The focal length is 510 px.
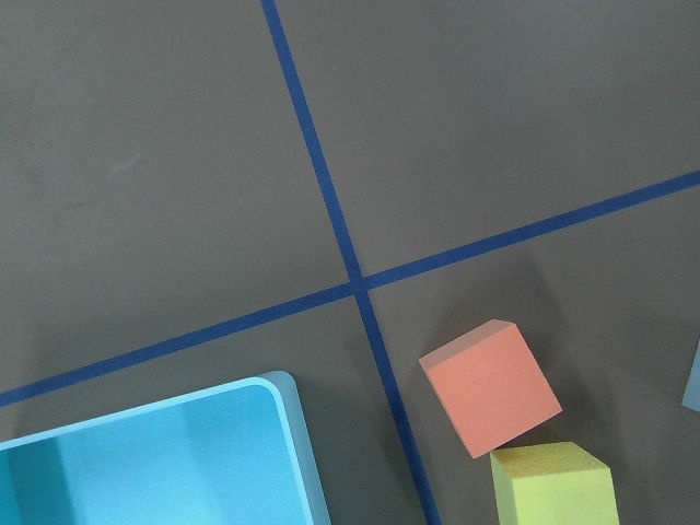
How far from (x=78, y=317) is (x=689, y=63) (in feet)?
1.646

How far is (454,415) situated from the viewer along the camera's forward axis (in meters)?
0.314

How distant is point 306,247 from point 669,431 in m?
0.296

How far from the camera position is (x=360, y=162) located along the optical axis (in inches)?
15.18

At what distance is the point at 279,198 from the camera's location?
1.269ft

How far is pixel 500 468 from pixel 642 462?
0.374ft

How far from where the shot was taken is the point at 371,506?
1.217 feet

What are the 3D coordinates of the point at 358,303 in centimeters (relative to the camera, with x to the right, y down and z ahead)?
(0.6, 2.9, 38.0)

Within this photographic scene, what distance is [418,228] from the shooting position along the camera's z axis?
0.381 metres

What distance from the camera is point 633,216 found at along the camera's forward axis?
0.375m

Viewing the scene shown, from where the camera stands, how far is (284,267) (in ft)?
1.259

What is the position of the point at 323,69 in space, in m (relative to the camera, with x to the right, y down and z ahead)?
(-0.021, -0.150, 0.391)

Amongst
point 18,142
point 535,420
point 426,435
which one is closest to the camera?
point 535,420

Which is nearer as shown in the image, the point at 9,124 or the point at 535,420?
the point at 535,420

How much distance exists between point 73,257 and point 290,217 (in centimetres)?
17.0

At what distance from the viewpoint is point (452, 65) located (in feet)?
1.269

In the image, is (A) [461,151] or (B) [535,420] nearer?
(B) [535,420]

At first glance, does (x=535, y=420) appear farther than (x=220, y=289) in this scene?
No

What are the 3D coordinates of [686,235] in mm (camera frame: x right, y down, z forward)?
(248, -21, 373)

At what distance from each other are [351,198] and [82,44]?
24.7 cm

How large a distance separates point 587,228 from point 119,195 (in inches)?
13.98

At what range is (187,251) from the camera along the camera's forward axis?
387mm

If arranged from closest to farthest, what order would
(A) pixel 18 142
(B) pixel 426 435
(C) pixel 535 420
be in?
1. (C) pixel 535 420
2. (B) pixel 426 435
3. (A) pixel 18 142
